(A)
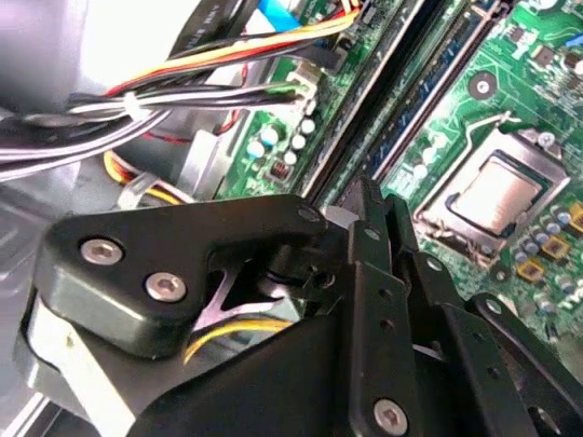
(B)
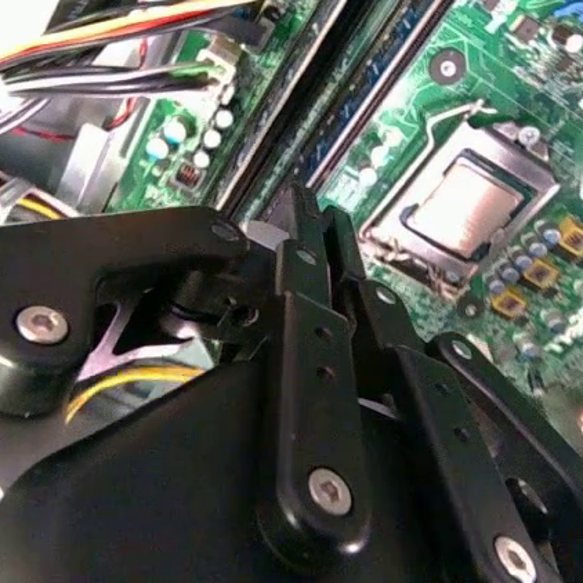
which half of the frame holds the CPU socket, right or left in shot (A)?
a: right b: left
a
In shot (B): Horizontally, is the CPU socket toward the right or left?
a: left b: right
b
